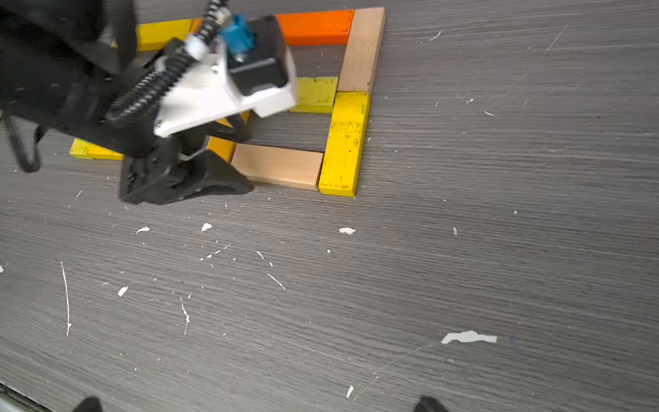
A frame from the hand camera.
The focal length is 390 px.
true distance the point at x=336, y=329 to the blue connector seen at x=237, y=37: 213 mm
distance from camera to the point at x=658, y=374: 264 mm
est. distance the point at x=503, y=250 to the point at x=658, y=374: 99 mm
